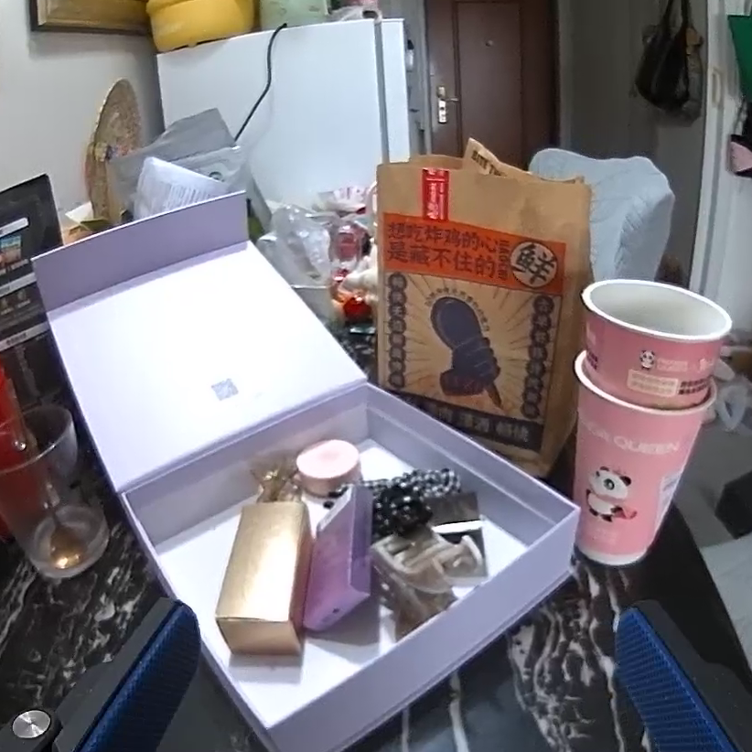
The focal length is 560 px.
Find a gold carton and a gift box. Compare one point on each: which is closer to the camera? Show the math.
Gold carton: pixel (264, 585), depth ≈ 31.4 cm
Gift box: pixel (198, 367), depth ≈ 44.1 cm
Depths: 31.4 < 44.1
Answer: gold carton
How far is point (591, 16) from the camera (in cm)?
254.6
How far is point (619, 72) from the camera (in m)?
2.372
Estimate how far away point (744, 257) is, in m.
1.768
